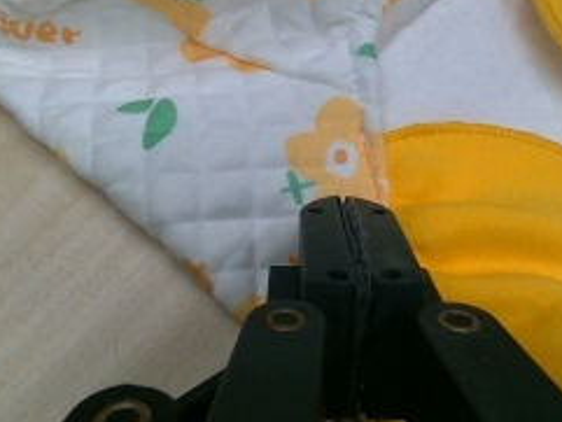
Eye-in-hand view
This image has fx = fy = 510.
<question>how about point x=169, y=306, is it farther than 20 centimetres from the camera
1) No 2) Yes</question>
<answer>1) No</answer>
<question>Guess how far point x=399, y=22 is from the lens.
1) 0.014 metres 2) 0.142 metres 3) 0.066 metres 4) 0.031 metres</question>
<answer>2) 0.142 metres</answer>
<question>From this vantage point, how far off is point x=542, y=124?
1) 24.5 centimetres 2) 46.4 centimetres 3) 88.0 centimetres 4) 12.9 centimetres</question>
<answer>4) 12.9 centimetres</answer>
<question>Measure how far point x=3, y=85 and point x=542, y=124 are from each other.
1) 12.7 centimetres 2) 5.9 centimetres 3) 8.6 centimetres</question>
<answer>1) 12.7 centimetres</answer>
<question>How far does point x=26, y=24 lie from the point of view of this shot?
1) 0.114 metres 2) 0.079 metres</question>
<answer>1) 0.114 metres</answer>
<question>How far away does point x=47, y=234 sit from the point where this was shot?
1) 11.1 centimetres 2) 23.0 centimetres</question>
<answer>1) 11.1 centimetres</answer>
